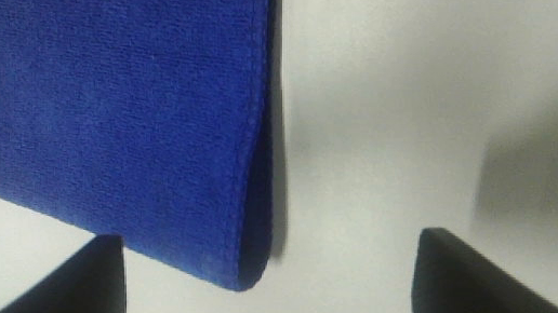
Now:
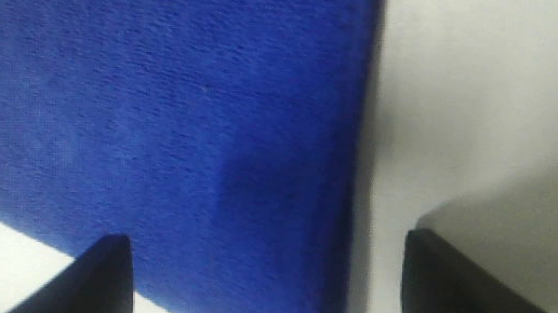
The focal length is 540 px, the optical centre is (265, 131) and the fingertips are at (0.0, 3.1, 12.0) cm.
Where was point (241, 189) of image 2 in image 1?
[184, 137]
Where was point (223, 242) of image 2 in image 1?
[169, 183]
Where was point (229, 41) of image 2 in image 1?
[170, 16]
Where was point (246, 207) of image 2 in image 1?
[186, 152]
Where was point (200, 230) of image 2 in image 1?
[152, 175]
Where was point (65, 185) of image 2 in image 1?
[45, 153]
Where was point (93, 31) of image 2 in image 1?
[65, 19]
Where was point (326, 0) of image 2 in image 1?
out of view
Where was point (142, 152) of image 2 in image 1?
[107, 117]
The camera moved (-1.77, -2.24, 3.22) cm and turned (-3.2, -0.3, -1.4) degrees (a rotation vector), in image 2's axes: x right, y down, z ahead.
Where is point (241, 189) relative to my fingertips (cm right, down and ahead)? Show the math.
In image 1: (184, 137)
Lens distortion: small
With the camera's turn undone = (184, 137) rotated by (3.2, 0.3, 1.4) degrees = (187, 105)
Shift in y = 105 - 189 = -84 px
Pixels from centre = 105 - 131 = -26 px
Depth = (focal length × move down - pixels from centre × move ahead) / shift = (540 × (-2.24) - (-26) × 3.22) / (-84) = (-1209.6 - (-83.72)) / (-84) = -1125.88 / (-84) = 13.4 cm
Right of the camera = (x - centre x) × depth / focal length = (241 - 265) × 13.4 / 540 = -0.6 cm
Down from the camera = (y - centre y) × depth / focal length = (189 - 131) × 13.4 / 540 = 1.4 cm
Offset = (right, down, depth) - fingertips = (-0.6, 1.4, 13.4) - (0.0, 3.1, 12.0) = (-0.6, -1.7, 1.4) cm
Between the fingers? no
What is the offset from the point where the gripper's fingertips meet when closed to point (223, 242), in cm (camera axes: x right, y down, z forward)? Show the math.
In image 1: (169, 183)
Lens distortion: small
With the camera's turn undone = (169, 183) rotated by (3.2, 0.3, 1.4) degrees = (171, 150)
Shift in y = 150 - 242 = -92 px
Pixels from centre = 150 - 131 = 19 px
Depth = (focal length × move down - pixels from centre × move ahead) / shift = (540 × (-2.24) - 19 × 3.22) / (-92) = (-1209.6 - 61.18) / (-92) = -1270.78 / (-92) = 13.8 cm
Right of the camera = (x - centre x) × depth / focal length = (223 - 265) × 13.8 / 540 = -1.1 cm
Down from the camera = (y - centre y) × depth / focal length = (242 - 131) × 13.8 / 540 = 2.8 cm
Offset = (right, down, depth) - fingertips = (-1.1, 2.8, 13.8) - (0.0, 3.1, 12.0) = (-1.1, -0.3, 1.8) cm
Between the fingers? no
